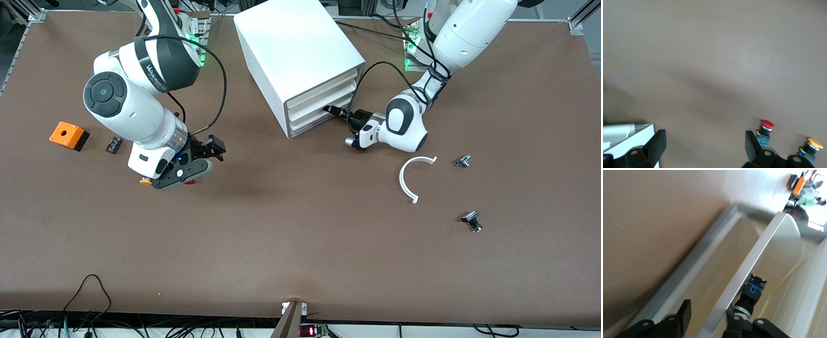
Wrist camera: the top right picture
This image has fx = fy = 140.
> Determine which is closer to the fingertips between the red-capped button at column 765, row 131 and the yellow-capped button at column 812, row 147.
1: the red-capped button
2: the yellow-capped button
1
